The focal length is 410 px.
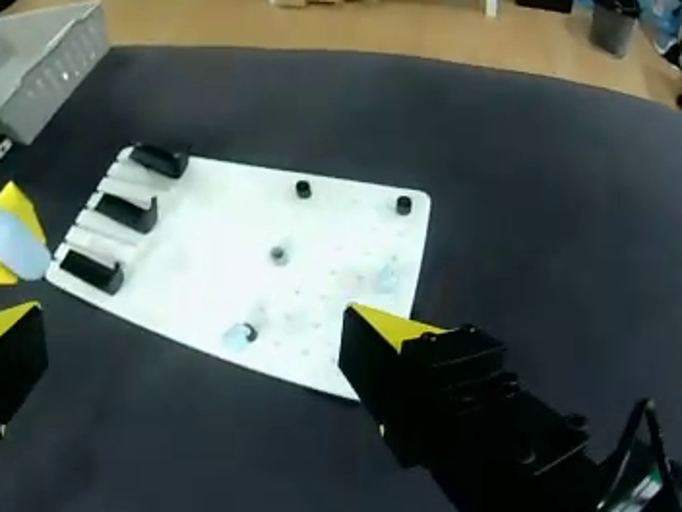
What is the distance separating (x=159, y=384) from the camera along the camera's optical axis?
0.855ft

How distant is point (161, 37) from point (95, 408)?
2.077m

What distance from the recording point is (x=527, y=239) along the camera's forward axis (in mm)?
299

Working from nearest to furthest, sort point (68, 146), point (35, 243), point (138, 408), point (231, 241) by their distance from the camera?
point (35, 243), point (138, 408), point (231, 241), point (68, 146)

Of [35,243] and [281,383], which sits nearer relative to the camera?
[35,243]

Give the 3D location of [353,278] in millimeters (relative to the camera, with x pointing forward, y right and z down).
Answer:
(290, 9, 16)

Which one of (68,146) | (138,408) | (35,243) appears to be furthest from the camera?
(68,146)

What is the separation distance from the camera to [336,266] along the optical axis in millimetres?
294

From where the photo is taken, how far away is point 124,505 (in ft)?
0.717

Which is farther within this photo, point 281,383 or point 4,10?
point 4,10

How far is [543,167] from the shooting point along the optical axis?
0.327m

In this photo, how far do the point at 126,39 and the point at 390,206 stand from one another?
2178 mm

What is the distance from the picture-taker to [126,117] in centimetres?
39.4

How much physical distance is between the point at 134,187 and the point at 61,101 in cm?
23.5

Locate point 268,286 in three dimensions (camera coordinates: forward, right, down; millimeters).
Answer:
(290, -51, 22)

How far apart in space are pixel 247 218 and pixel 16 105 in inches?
13.10

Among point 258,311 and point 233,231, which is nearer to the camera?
point 258,311

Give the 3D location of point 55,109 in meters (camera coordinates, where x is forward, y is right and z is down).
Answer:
(0.412, -0.365, -0.183)

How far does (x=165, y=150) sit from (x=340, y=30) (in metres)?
1.587

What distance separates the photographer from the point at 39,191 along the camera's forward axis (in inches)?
13.81

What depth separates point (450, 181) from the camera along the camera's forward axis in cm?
32.7

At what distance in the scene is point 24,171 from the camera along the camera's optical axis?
36.5 cm
